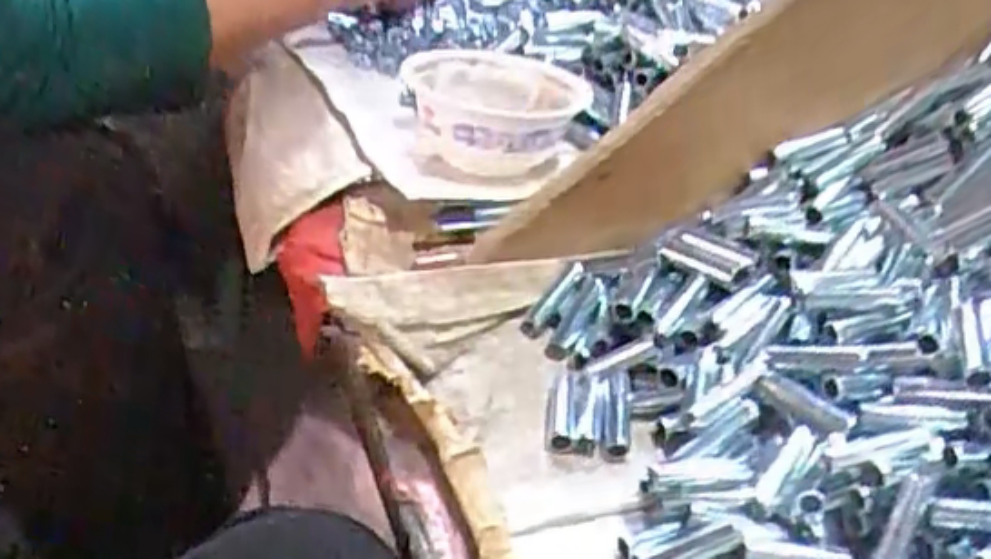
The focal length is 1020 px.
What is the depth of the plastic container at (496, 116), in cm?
63.6
